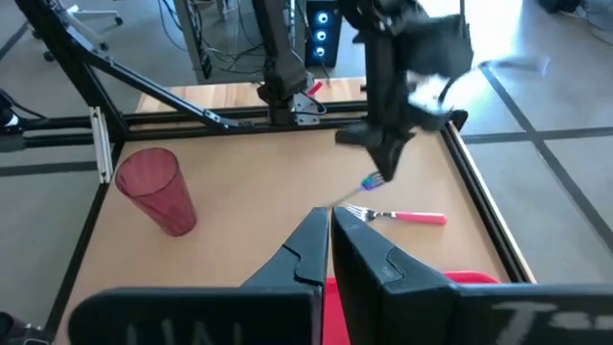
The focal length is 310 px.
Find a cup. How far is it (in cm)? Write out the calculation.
Location: (149, 181)
Edges: (130, 156), (195, 221)
Size in the image = √((195 - 130)² + (221 - 156)²) = 92 px
Physical size ≈ 15.9 cm
Depth = focal length · physical size / size in the image = 310 · 15.9 / 92 = 53.6 cm
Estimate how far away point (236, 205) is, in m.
0.61
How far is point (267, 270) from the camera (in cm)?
6.4
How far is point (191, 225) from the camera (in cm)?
56.5
